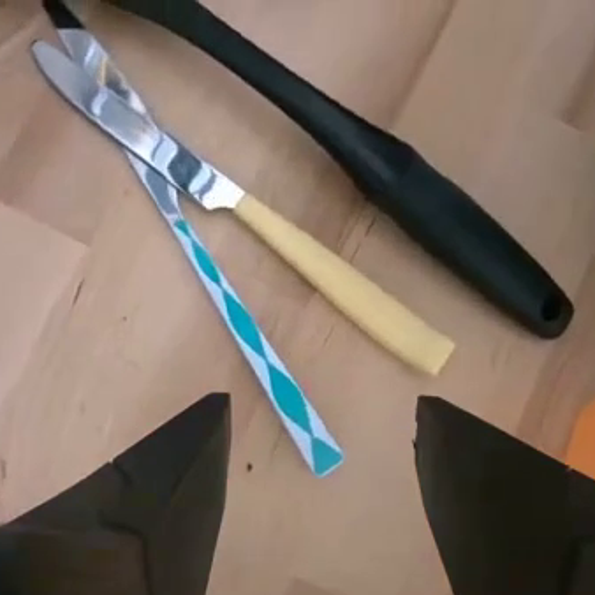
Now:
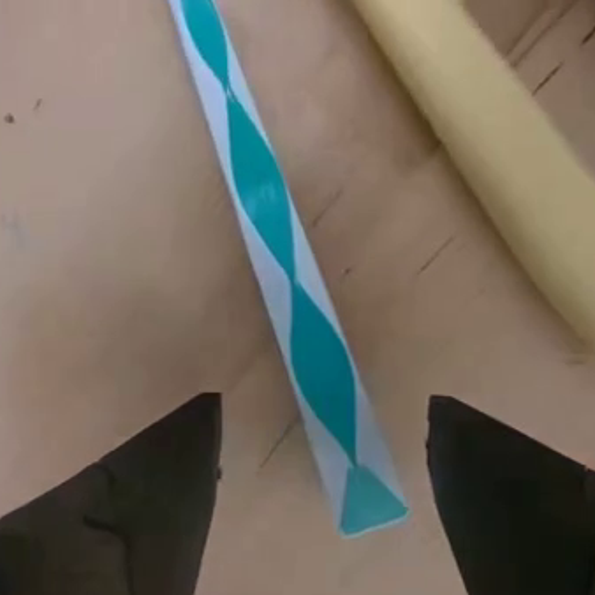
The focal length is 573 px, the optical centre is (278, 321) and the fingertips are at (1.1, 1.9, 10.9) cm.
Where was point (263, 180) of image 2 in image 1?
[245, 322]
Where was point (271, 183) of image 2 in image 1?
[249, 323]
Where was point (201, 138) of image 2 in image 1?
[211, 309]
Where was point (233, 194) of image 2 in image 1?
[232, 331]
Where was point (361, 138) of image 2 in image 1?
[282, 294]
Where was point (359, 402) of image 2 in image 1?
[309, 409]
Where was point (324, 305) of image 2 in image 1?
[283, 370]
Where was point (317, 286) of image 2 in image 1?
[279, 363]
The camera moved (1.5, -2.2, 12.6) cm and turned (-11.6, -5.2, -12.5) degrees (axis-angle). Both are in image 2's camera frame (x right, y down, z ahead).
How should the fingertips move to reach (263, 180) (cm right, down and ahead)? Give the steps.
Match in image 1: (245, 322)
Lens distortion: small
Corrected for the turn = (245, 322) rotated by (11.6, 5.2, 12.5) degrees = (310, 204)
Disparity in x = 310 − 263 = 47 px
Pixels from centre = 310 − 278 = 32 px
Depth = (focal length × move right − pixels from centre × move ahead) / disparity = (573 × 1.5 − 32 × 12.6) / 47 = (859.5 − 403.2) / 47 = 456.3 / 47 = 9.7 cm
Right of the camera = (x − centre x) × depth / focal length = (263 − 278) × 9.7 / 573 = -0.3 cm
Down from the camera = (y − centre y) × depth / focal length = (180 − 321) × 9.7 / 573 = -2.4 cm
Offset = (right, down, depth) − fingertips = (-0.3, -2.4, 9.7) − (1.1, 1.9, 10.9) = (-1.4, -4.3, -1.2) cm
Between the fingers? no
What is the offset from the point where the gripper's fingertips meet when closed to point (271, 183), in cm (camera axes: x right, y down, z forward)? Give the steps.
Match in image 1: (249, 323)
Lens distortion: small
Corrected for the turn = (249, 323) rotated by (11.6, 5.2, 12.5) degrees = (314, 206)
Disparity in x = 314 − 271 = 43 px
Pixels from centre = 314 − 278 = 36 px
Depth = (focal length × move right − pixels from centre × move ahead) / disparity = (573 × 1.5 − 36 × 12.6) / 43 = (859.5 − 453.6) / 43 = 405.9 / 43 = 9.4 cm
Right of the camera = (x − centre x) × depth / focal length = (271 − 278) × 9.4 / 573 = -0.1 cm
Down from the camera = (y − centre y) × depth / focal length = (183 − 321) × 9.4 / 573 = -2.3 cm
Offset = (right, down, depth) − fingertips = (-0.1, -2.3, 9.4) − (1.1, 1.9, 10.9) = (-1.2, -4.2, -1.5) cm
Between the fingers? no
